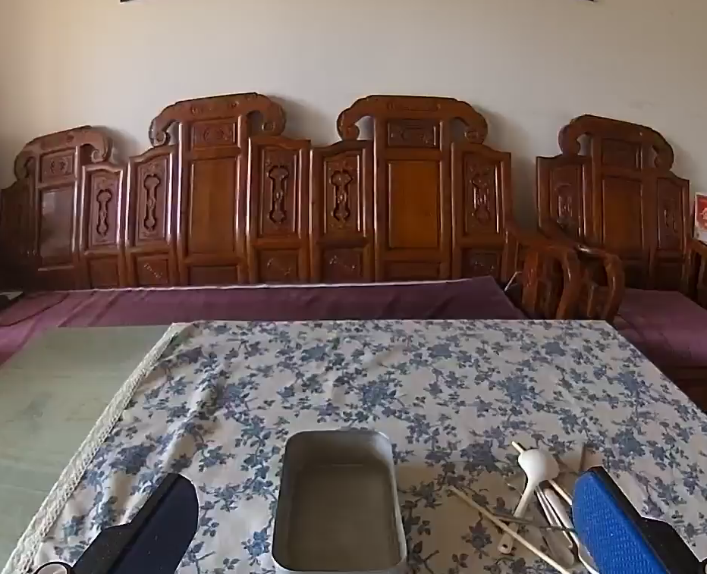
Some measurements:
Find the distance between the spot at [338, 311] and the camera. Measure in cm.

135 cm.

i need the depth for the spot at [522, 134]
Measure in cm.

159 cm.

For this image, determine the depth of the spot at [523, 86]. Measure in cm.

154 cm.

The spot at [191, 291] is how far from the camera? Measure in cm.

155 cm.

